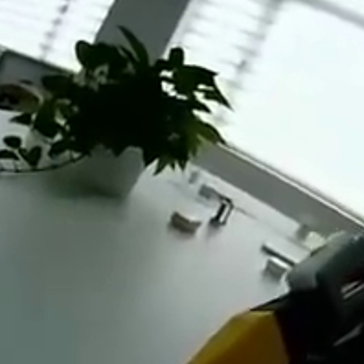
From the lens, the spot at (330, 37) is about 8 feet away.
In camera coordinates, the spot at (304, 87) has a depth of 8 feet.
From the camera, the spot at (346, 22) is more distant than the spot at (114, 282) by 6 feet.
